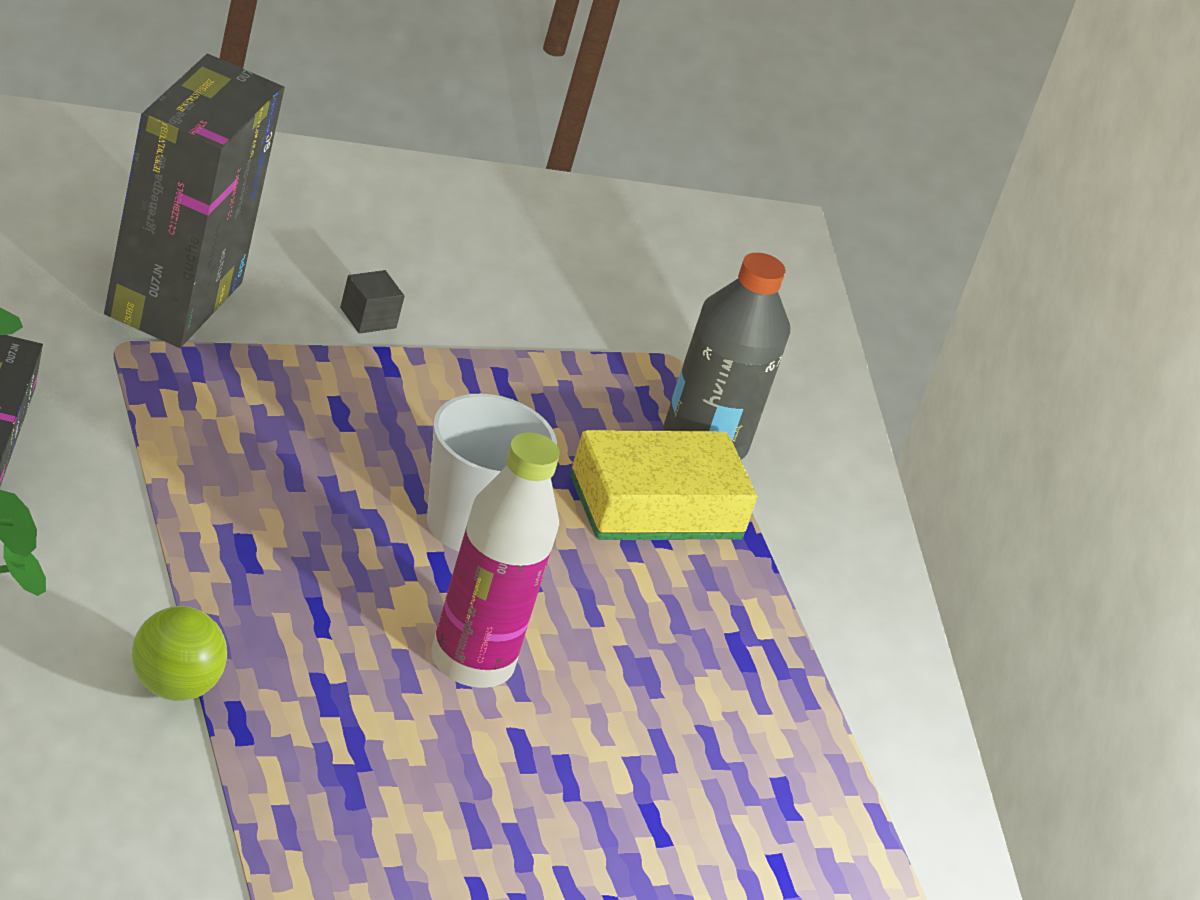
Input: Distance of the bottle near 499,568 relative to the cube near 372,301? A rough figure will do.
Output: 0.4 m.
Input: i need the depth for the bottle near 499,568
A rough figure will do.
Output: 2.0 m.
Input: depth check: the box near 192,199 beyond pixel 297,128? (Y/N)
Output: N.
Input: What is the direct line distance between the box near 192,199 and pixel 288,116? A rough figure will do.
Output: 1.6 m.
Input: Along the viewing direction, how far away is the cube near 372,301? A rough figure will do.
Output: 2.3 m.
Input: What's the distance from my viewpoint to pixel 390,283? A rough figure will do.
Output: 2.3 m.
